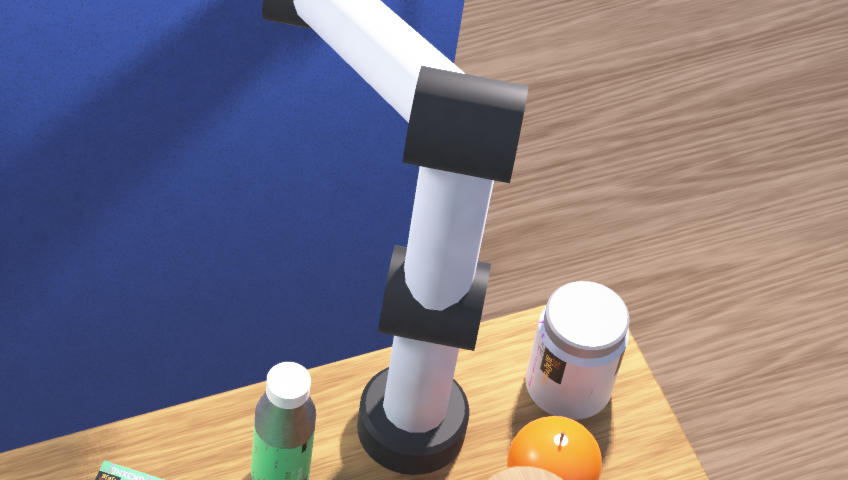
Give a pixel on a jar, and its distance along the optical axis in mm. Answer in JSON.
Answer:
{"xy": [578, 350], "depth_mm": 1563}

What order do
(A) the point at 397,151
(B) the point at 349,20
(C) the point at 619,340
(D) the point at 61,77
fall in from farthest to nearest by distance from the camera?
(A) the point at 397,151 → (D) the point at 61,77 → (C) the point at 619,340 → (B) the point at 349,20

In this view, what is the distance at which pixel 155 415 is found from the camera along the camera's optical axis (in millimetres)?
1601

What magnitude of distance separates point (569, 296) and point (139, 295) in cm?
60.5

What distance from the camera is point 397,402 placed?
5.096 feet

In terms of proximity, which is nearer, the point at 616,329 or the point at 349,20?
the point at 349,20

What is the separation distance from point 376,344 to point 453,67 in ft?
3.15

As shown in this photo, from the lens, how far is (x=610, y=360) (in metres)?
1.58

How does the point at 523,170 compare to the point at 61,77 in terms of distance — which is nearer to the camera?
the point at 61,77

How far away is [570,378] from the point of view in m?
1.59

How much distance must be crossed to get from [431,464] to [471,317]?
174 mm

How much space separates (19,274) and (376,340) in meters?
0.46

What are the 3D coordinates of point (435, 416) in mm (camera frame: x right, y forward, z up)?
(8, 1564, -128)

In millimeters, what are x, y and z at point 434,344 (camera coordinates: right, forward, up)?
(7, 1484, -72)

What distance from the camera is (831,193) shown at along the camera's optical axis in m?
2.59

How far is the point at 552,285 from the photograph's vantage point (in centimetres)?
246.7

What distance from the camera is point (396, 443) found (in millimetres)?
1566

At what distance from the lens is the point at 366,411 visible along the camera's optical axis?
5.186ft
